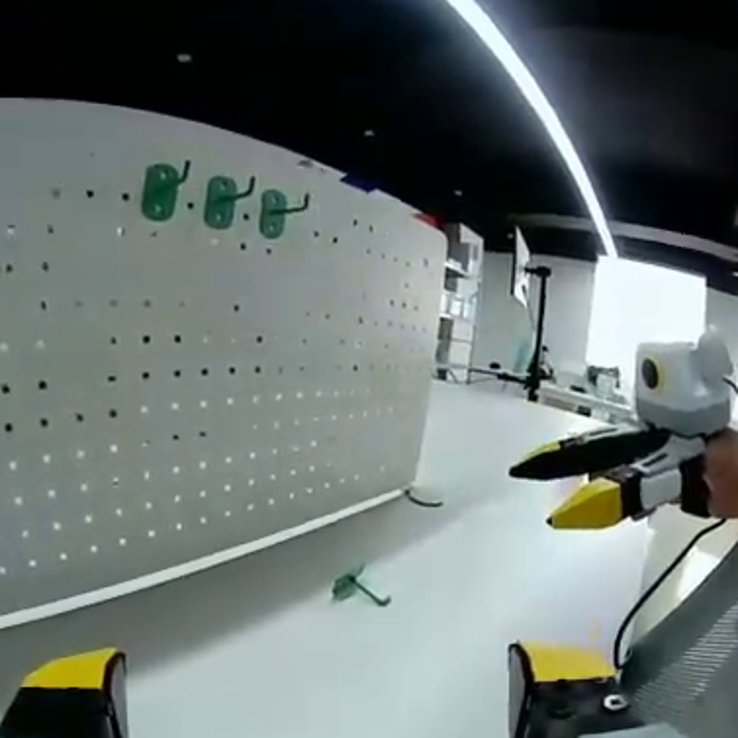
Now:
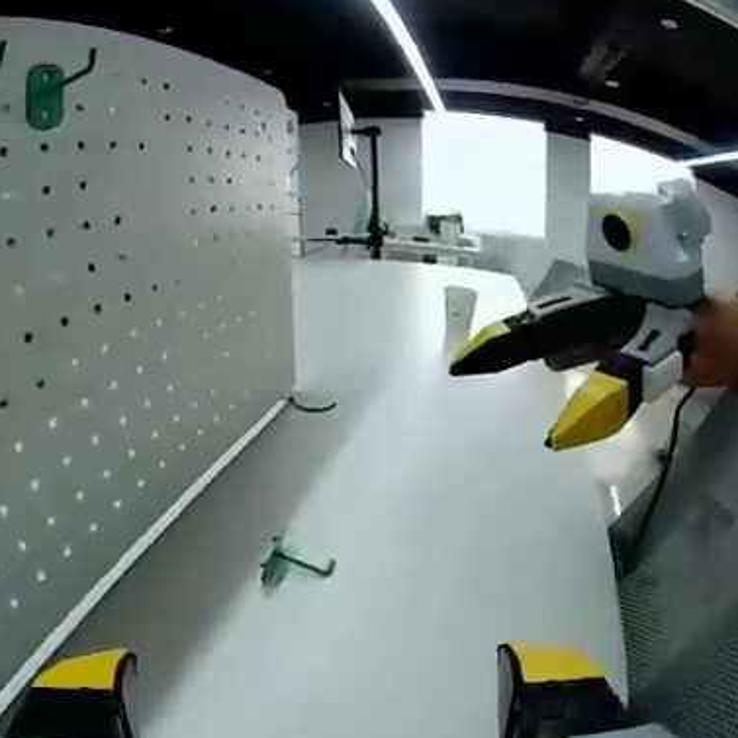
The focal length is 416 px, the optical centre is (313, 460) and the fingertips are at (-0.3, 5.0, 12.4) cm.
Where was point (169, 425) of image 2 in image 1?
[285, 475]
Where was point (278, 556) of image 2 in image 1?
[351, 580]
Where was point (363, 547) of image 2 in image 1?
[424, 593]
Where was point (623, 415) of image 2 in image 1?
[617, 513]
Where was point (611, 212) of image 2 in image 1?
[647, 357]
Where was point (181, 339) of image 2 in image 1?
[313, 414]
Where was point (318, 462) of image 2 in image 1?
[411, 539]
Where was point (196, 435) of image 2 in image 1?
[305, 492]
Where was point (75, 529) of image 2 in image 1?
[166, 522]
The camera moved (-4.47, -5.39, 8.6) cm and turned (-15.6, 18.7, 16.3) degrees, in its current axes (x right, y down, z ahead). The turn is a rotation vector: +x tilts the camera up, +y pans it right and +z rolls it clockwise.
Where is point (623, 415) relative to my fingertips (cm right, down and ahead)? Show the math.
Match in image 1: (617, 513)
Lens distortion: noticeable, but triangulation still works here
Without the rotation = (617, 513) rotated by (15.6, -18.7, -16.3) degrees = (437, 341)
Disparity in x = 437 - 623 = -186 px
Pixels from centre = 437 - 313 = 124 px
Depth = (focal length * move right - pixels from centre * move ahead) / disparity = (416 * (-4.47) - 124 * 8.6) / (-186) = (-1859.52 - 1066.4) / (-186) = -2925.92 / (-186) = 15.7 cm
Right of the camera ~ 14.8 cm
Down from the camera ~ -2.1 cm
Offset = (right, down, depth) - fingertips = (14.8, -2.1, 15.7) - (-0.3, 5.0, 12.4) = (15.1, -7.1, 3.3) cm
If I closed now, would that point be between the fingertips? no
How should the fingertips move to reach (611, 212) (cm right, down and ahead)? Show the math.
Match in image 1: (647, 357)
Lens distortion: too large to triangulate
Depth ~ 15.9 cm
Right of the camera ~ 17.1 cm
Down from the camera ~ -14.2 cm
Offset = (right, down, depth) - fingertips = (17.1, -14.2, 15.9) - (-0.3, 5.0, 12.4) = (17.4, -19.2, 3.5) cm
If I closed now, would that point be between the fingertips? no
